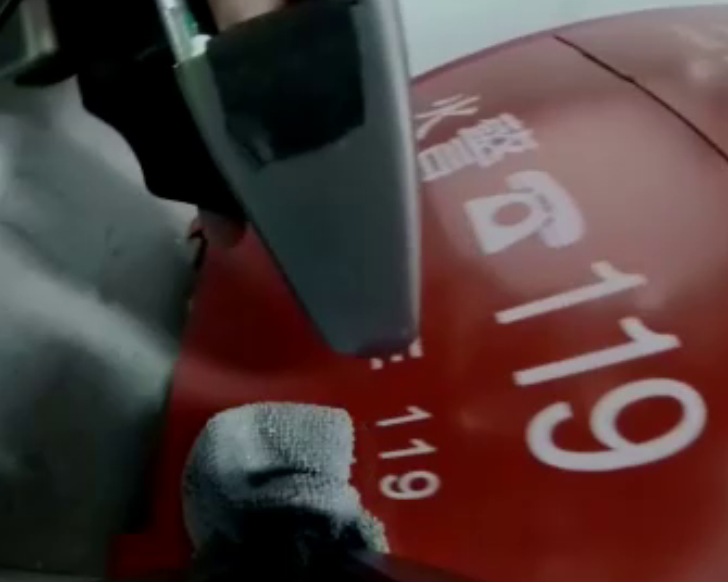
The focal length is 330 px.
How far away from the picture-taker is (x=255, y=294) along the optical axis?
0.193 meters

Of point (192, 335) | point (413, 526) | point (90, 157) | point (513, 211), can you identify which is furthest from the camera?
point (90, 157)

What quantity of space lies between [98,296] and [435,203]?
0.758 feet

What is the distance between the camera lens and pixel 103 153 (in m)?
0.251

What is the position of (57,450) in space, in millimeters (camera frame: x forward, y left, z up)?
(125, 178, -83)

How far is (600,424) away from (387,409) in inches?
2.69

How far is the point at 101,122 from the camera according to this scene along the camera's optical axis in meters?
0.261

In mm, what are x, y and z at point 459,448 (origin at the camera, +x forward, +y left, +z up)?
(94, -31, -47)

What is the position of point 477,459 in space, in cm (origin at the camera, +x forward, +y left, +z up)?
(9.0, -3.6, -4.9)

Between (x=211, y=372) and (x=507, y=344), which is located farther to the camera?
(x=211, y=372)

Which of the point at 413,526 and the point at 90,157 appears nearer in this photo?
the point at 413,526

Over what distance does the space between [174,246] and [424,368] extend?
0.278m

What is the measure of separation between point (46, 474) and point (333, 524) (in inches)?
6.84

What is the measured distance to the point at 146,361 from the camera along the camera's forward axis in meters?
0.211

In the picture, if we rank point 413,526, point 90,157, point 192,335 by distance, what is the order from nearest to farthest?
1. point 413,526
2. point 192,335
3. point 90,157

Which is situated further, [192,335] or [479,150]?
[192,335]

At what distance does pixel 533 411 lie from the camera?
3.60 inches

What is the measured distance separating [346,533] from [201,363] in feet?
0.455

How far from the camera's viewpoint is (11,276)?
14.2cm

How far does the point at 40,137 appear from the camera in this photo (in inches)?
7.62

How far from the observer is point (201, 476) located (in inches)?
3.53

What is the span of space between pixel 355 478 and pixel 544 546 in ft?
0.230

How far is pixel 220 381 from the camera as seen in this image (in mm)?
164
